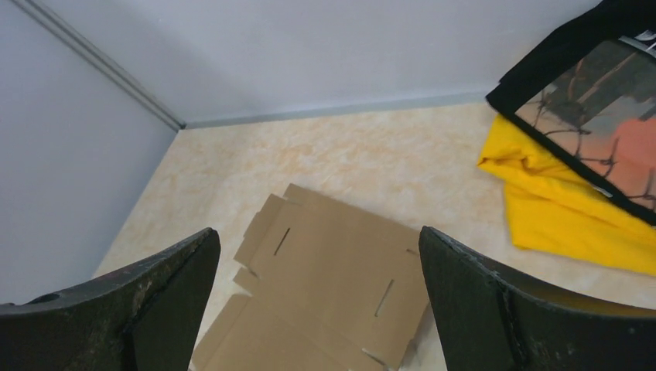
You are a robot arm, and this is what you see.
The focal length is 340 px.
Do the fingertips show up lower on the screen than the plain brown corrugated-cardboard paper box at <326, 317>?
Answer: no
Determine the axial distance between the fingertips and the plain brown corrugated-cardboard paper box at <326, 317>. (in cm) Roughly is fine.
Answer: around 7 cm
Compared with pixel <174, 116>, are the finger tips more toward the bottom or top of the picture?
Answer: bottom
